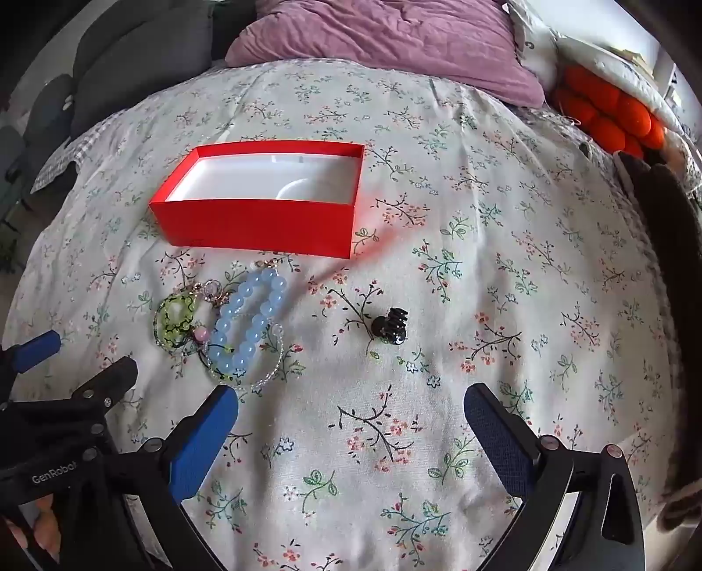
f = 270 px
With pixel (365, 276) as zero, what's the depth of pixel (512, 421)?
-13cm.
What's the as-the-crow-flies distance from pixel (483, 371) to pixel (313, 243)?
16cm.
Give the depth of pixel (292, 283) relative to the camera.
21cm.
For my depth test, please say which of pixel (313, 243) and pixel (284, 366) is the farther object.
Pixel (313, 243).
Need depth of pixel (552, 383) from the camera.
17cm.
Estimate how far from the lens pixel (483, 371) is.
18cm.
